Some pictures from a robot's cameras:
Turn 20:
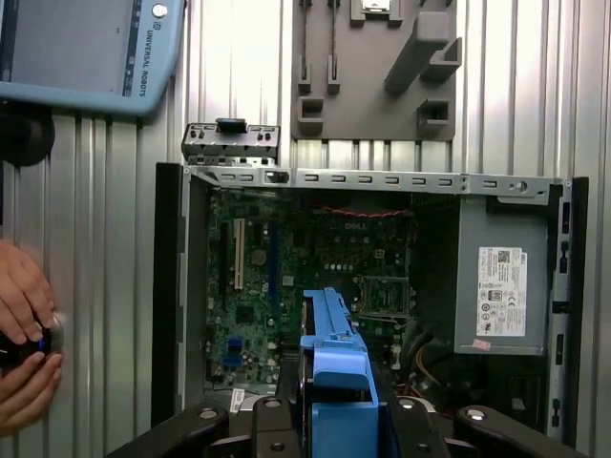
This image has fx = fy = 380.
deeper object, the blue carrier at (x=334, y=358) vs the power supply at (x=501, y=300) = the power supply
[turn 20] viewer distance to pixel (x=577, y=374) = 31.4 centimetres
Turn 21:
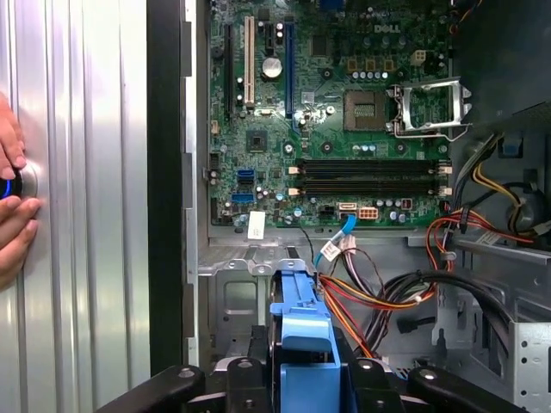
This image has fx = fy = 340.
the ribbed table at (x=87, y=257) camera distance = 37.0 centimetres
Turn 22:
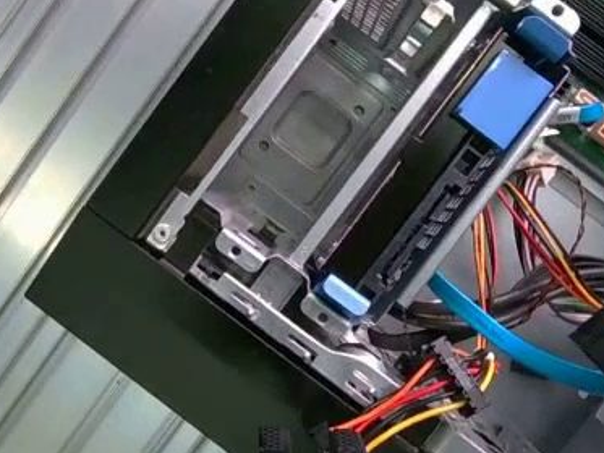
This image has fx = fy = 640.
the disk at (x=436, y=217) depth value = 21.9 centimetres
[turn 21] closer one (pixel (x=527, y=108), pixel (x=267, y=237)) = pixel (x=527, y=108)
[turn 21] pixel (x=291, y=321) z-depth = 12.3 centimetres
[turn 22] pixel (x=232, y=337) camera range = 20.0 centimetres
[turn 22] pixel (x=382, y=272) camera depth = 21.9 centimetres
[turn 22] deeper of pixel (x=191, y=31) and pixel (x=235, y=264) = pixel (x=191, y=31)
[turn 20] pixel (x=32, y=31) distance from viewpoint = 44.7 centimetres
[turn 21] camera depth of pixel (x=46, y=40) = 36.3 centimetres
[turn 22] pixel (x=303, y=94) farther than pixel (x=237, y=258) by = 15.3 centimetres
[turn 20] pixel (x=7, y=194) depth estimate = 47.8 centimetres
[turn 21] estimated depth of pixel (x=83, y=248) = 37.0 centimetres
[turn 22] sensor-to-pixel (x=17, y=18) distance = 36.5 centimetres
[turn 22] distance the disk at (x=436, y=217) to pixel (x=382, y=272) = 2.6 centimetres
